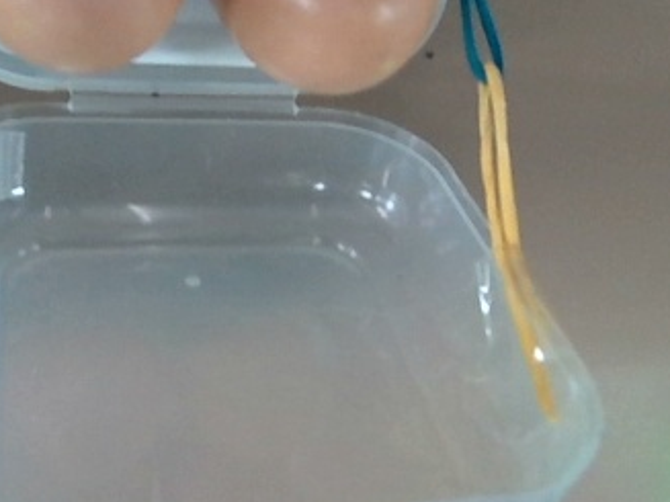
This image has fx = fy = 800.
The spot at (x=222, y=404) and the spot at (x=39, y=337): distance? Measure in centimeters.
5.2
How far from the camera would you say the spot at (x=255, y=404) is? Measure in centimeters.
21.4
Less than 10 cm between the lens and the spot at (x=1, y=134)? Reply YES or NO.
NO
